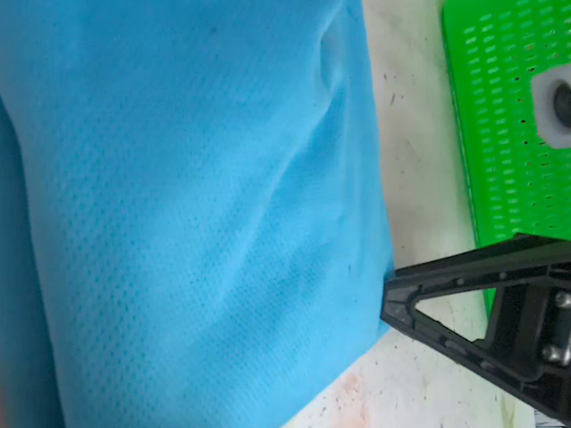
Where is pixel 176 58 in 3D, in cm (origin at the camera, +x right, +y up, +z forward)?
(-2.3, 2.9, 10.1)

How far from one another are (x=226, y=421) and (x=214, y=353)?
0.018 m

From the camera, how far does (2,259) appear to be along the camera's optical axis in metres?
0.092

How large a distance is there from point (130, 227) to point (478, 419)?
1.259ft

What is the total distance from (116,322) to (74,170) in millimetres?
28

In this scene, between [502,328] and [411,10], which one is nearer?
[502,328]

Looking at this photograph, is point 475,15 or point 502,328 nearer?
point 502,328

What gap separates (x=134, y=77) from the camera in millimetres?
95

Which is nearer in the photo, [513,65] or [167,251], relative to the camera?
[167,251]

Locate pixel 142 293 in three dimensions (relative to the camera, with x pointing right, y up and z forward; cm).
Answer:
(-2.9, -1.5, 9.4)

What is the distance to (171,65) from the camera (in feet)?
0.328

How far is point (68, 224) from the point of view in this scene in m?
0.085

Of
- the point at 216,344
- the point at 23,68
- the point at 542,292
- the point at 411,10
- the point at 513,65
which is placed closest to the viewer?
the point at 23,68

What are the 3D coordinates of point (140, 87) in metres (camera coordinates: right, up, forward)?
(-0.029, 0.023, 0.095)

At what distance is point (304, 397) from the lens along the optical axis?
153 millimetres

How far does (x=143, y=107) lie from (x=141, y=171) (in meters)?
0.012

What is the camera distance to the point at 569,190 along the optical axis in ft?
1.324

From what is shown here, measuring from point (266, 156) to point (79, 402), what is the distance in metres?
0.066

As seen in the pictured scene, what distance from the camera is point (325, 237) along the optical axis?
6.18 inches

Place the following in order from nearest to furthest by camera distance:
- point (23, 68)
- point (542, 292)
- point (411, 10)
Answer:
point (23, 68) → point (542, 292) → point (411, 10)

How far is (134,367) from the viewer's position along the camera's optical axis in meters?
0.093

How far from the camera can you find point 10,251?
0.304 feet
